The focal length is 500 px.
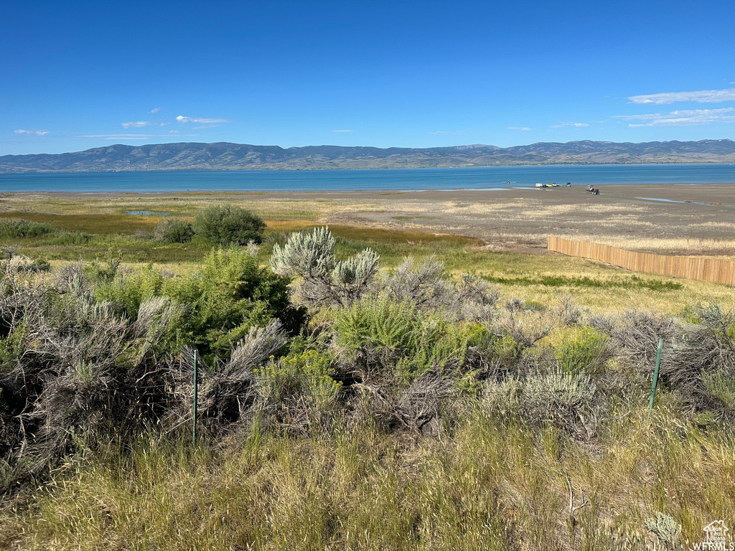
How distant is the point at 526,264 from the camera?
88.3 ft

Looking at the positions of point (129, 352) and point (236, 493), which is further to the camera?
point (129, 352)

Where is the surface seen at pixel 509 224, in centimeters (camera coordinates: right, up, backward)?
(1410, 501, -4934)

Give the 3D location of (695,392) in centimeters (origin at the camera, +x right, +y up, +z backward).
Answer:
(363, -130, -553)

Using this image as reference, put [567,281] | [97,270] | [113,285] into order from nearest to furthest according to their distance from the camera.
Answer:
[113,285] → [97,270] → [567,281]

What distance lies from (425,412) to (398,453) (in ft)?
1.93

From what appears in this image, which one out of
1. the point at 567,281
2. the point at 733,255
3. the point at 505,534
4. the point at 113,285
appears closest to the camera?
the point at 505,534

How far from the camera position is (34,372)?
14.2ft

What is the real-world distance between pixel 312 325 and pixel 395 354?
310 cm

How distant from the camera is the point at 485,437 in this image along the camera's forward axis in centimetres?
436

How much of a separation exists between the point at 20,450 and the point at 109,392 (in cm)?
73

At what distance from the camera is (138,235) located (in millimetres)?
36188

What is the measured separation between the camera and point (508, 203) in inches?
2950

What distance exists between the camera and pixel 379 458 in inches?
174

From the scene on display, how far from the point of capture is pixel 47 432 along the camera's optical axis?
3.98 meters

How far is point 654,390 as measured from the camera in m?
5.05

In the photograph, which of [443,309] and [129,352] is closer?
[129,352]

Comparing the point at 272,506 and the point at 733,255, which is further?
the point at 733,255

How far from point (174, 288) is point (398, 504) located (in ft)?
12.2

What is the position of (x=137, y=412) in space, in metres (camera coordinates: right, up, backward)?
(-2.09, -1.25, -4.53)

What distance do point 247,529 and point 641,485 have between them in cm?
294

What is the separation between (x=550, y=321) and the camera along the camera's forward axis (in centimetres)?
1133

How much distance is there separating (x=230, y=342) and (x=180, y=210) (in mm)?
62604
